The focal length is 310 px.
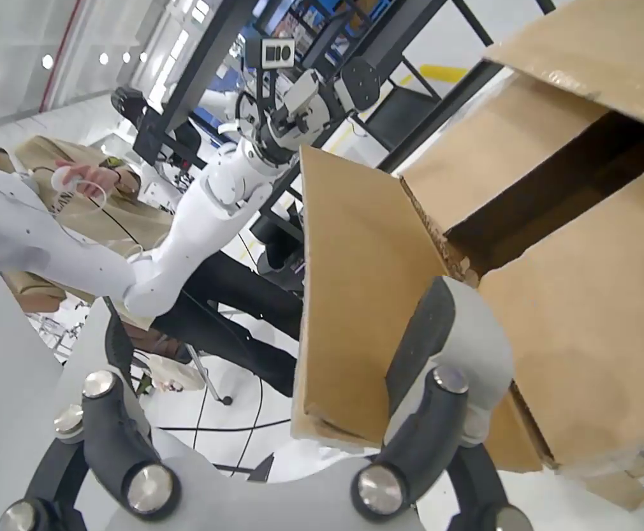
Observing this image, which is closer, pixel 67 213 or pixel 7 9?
pixel 67 213

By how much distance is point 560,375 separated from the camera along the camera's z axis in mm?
161

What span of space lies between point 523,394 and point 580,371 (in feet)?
0.093

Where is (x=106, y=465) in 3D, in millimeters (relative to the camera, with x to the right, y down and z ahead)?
(-44, 42, 58)

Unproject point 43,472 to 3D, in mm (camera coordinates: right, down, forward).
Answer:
(-65, 49, 62)

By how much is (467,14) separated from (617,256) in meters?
0.931

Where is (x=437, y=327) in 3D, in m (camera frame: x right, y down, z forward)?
(0.031, 0.018, 0.090)

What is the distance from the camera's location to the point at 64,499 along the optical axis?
6.1 cm

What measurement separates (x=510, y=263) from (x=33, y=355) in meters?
0.439

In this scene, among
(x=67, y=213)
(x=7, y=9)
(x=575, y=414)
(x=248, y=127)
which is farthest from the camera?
(x=7, y=9)

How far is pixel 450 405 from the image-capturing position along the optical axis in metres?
0.074

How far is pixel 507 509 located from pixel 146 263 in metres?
0.592

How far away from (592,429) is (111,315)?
0.658 ft

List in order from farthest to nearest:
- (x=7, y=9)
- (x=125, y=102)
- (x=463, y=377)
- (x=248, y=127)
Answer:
1. (x=7, y=9)
2. (x=125, y=102)
3. (x=248, y=127)
4. (x=463, y=377)

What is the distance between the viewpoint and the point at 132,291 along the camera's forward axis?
523 mm

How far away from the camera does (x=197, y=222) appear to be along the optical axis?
1.660 feet

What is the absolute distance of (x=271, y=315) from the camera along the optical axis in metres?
1.014

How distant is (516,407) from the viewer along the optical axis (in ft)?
0.546

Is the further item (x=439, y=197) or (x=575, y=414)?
(x=439, y=197)

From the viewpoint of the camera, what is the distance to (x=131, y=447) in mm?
62

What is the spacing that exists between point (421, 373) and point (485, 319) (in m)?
0.024

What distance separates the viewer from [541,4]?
23.25 inches

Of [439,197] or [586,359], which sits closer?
[586,359]
